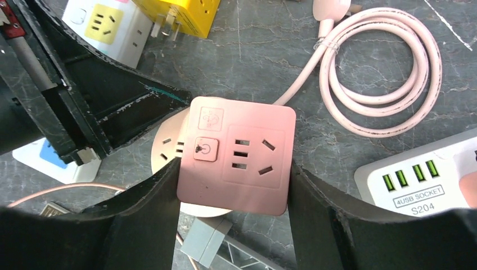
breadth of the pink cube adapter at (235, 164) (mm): 58
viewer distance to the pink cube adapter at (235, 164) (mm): 130
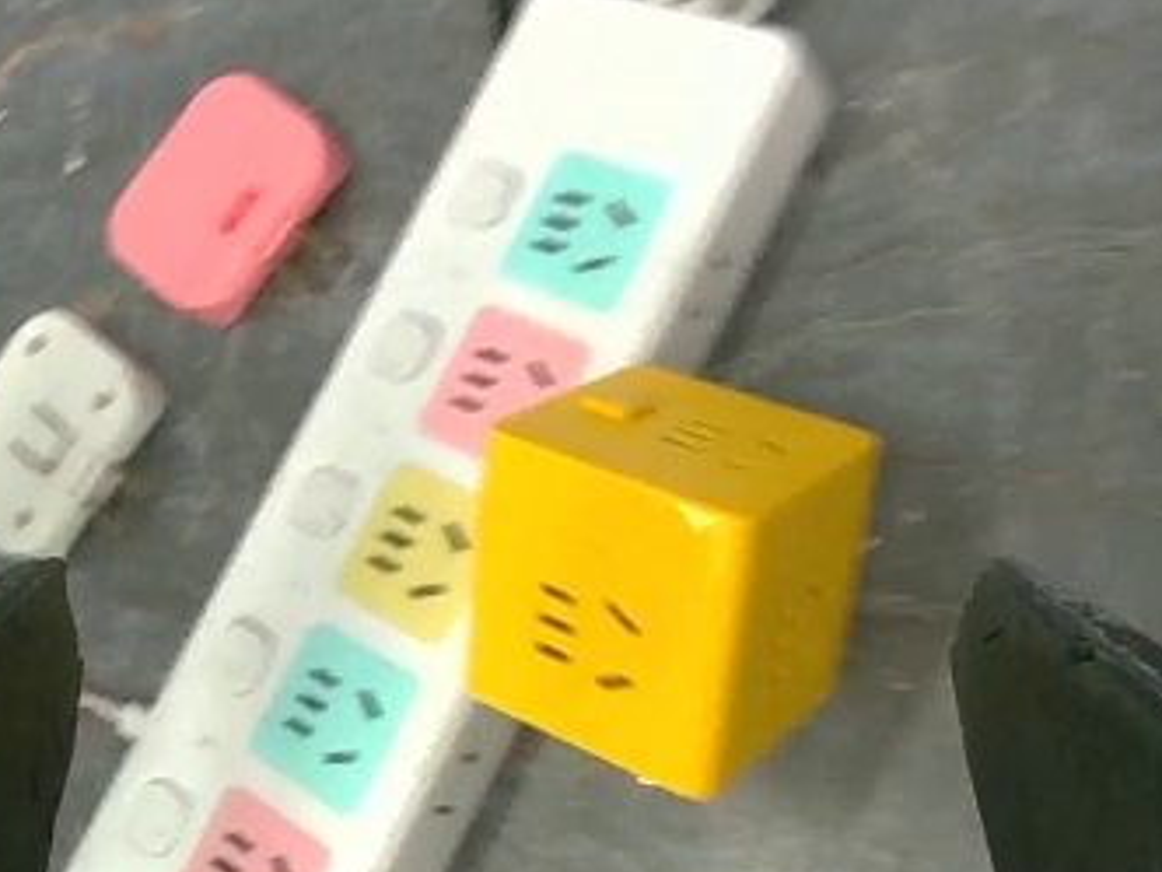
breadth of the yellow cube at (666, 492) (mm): 77
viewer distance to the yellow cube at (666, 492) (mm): 268
